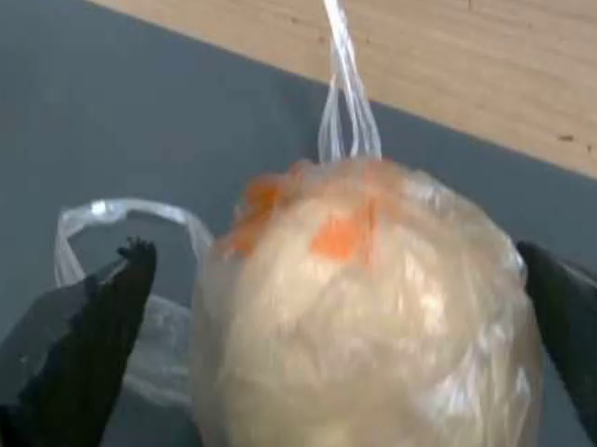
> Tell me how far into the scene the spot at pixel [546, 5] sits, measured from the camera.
28.2 cm
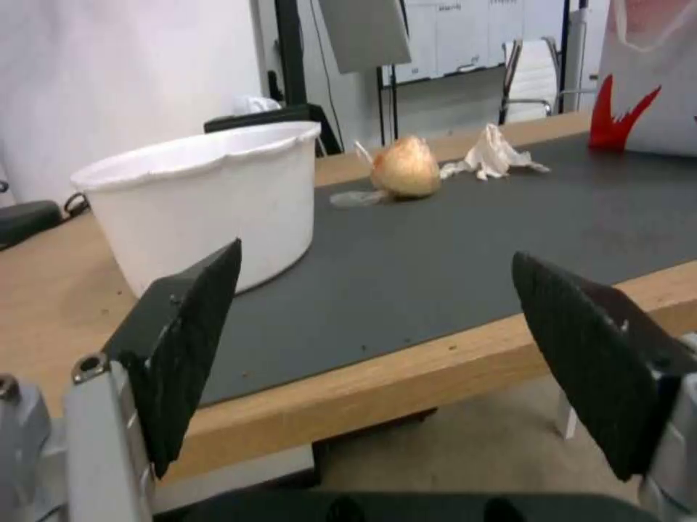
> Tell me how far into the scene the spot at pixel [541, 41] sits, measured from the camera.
247.9 cm
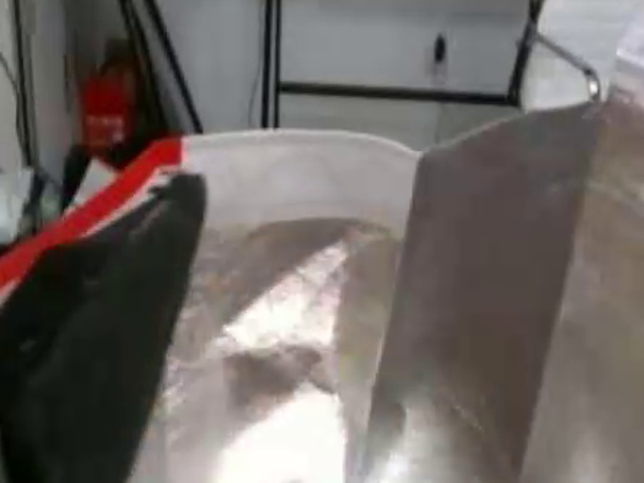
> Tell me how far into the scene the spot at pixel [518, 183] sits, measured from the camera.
31.1 cm
